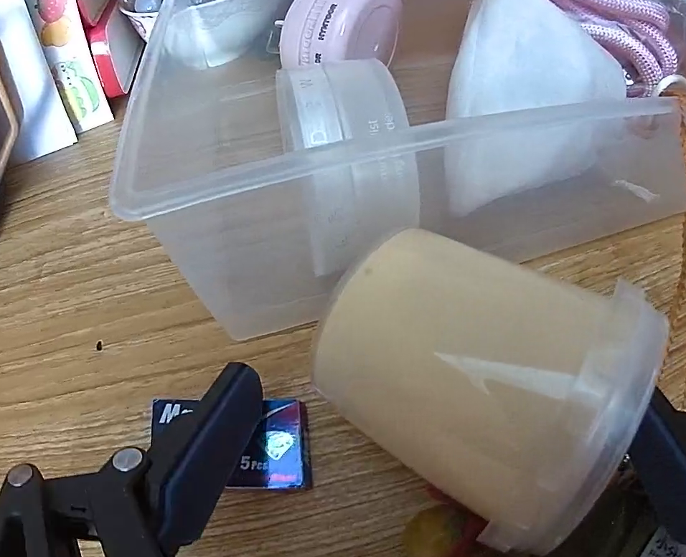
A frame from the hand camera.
The range from the camera to point (x=330, y=252) is 0.115 m.
The segment joining point (x=237, y=18) and point (x=600, y=329) has a length of 0.215 m.
From the lens, point (x=600, y=329) is about 0.070 m away.
In camera coordinates, point (x=491, y=120) has a depth of 0.088 m.
The distance between the camera and point (x=281, y=541) comes out to 0.110 m.
Between point (x=527, y=241) and point (x=237, y=18), the one lying at greater depth is point (x=237, y=18).
